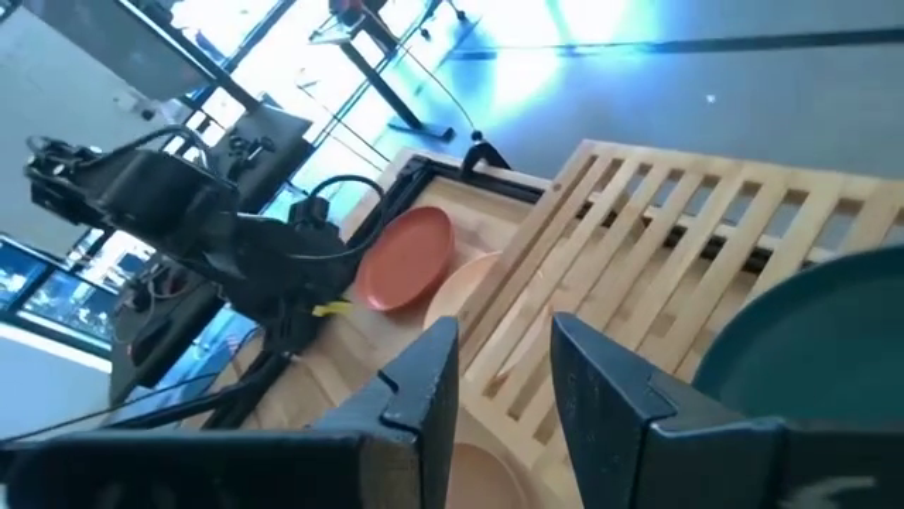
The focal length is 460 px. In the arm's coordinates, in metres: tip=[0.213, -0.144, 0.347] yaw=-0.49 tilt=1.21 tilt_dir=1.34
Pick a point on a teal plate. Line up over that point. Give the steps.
Teal plate: pixel (812, 340)
Where the gripper would land: below the picture
Gap right in the picture ≈ 0.076 m
Gap up in the picture ≈ 0.054 m
Picture right, in the arm's axes = (cos(yaw), sin(yaw)) = (cos(-0.49), sin(-0.49)) = (0.882, -0.471)
Picture up, in the arm's axes = (-sin(yaw), cos(yaw)) = (0.471, 0.882)
Move = gap right * picture right + gap up * picture up = 0.076 * (0.882, -0.471) + 0.054 * (0.471, 0.882) = (0.092, 0.012) m
Goal = tip + move = (0.213, -0.144) + (0.092, 0.012) = (0.305, -0.132) m
Length of the move = sqrt(0.092^2 + 0.012^2) = 0.093 m
Lined up to begin with (within 0.02 m)? 0.093 >= 0.02, so no
